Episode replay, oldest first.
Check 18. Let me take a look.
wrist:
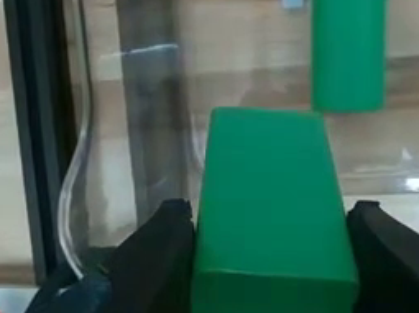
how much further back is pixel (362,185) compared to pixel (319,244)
14.2 cm
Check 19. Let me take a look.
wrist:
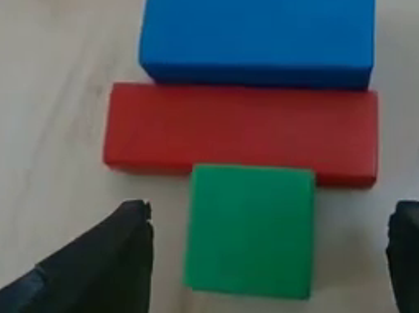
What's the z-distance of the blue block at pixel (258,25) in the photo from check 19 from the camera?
13.3 cm
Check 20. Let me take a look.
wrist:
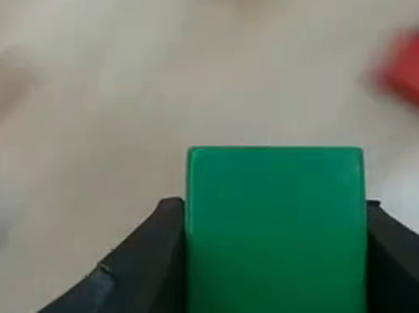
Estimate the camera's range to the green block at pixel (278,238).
8.8 cm
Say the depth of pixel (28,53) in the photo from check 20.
24.1 cm
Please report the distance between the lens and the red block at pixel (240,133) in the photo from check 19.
14.0 cm
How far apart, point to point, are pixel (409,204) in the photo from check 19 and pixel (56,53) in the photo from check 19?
12.3 cm
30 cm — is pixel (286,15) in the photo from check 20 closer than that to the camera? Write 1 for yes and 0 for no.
1
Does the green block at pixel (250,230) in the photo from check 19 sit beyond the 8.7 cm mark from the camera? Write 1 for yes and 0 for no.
1
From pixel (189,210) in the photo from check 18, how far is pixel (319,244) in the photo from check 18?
2.5 cm
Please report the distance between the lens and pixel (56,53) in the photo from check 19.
17.6 cm
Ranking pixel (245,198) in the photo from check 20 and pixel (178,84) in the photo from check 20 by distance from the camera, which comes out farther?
Pixel (178,84) in the photo from check 20
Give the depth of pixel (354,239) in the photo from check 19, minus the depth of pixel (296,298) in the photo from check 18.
5.5 cm
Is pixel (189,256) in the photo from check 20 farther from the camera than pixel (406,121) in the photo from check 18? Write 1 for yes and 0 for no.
0
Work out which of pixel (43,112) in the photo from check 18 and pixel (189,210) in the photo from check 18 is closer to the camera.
Pixel (189,210) in the photo from check 18
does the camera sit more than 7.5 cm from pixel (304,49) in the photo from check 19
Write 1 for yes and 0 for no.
1
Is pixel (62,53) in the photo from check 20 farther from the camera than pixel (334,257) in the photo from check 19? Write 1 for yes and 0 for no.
1
